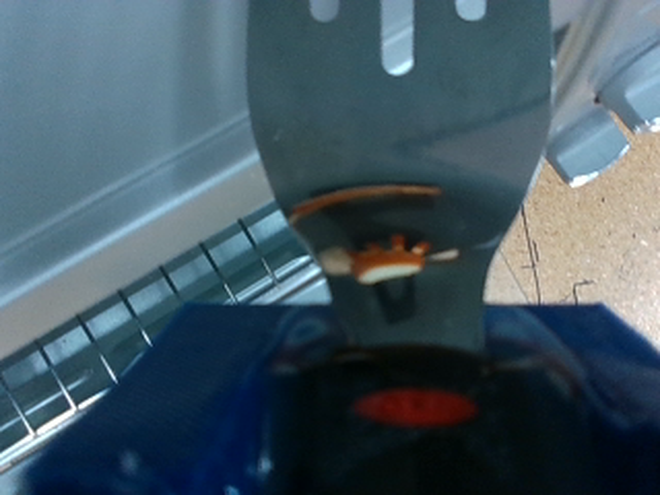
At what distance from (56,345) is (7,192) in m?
0.185

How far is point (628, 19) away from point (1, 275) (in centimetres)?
19.1

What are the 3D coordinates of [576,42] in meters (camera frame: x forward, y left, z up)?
(0.199, -0.074, 0.064)

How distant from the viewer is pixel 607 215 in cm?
41.8

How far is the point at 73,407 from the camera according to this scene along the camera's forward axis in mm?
285

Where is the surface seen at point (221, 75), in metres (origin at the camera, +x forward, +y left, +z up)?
(0.144, 0.027, 0.039)

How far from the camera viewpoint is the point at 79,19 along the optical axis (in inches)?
5.58

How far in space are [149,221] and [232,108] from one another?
32 millimetres

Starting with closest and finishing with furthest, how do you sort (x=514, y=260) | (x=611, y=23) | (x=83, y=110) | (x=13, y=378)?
(x=83, y=110) → (x=611, y=23) → (x=13, y=378) → (x=514, y=260)

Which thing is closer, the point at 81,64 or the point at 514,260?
the point at 81,64

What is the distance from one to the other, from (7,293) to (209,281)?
17.0cm

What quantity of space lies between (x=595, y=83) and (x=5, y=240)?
0.199m

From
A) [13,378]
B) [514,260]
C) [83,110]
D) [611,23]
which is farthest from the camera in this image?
[514,260]

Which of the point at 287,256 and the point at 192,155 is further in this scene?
the point at 287,256

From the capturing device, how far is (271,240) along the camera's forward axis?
0.311m

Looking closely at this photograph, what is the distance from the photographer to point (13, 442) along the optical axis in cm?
28.0

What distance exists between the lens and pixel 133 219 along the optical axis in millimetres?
144

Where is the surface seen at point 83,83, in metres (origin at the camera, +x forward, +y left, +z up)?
(0.141, 0.057, 0.036)

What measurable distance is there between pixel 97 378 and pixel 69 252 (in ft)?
0.563

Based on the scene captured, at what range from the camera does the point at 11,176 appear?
0.138 m

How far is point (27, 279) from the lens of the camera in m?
0.140

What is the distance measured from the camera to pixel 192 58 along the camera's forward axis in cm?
14.4

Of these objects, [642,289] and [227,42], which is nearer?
[227,42]
